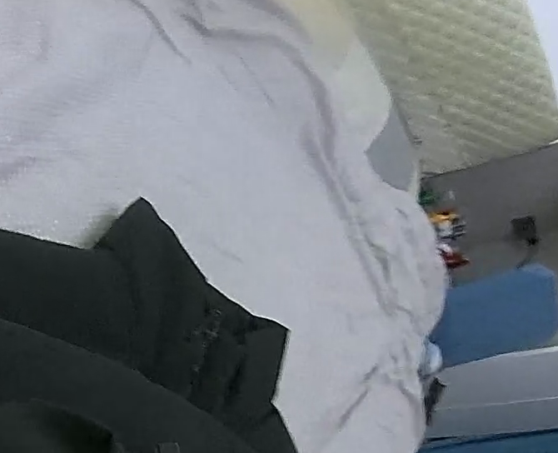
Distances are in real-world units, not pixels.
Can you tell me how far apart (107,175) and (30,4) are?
18.6 centimetres

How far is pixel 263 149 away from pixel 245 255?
18.1 centimetres

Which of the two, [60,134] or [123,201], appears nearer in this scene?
[60,134]

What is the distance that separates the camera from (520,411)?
178.6 cm

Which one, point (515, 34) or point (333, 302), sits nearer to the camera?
point (333, 302)

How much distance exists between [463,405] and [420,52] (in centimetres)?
126.2

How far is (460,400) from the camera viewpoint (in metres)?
1.763

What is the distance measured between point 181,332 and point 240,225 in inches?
8.97

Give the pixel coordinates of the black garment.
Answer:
(19,366)

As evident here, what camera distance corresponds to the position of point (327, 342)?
0.741 meters

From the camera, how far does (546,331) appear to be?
1355 millimetres

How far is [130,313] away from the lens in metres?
0.367

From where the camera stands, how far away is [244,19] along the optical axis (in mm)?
695

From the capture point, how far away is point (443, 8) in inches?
44.94

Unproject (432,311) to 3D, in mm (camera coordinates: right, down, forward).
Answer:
(387, 189, 1222)

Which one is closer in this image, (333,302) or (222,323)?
(222,323)

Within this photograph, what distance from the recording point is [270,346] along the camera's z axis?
1.696 ft

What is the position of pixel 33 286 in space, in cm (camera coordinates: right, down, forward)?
(-15.5, 3.6, 29.7)
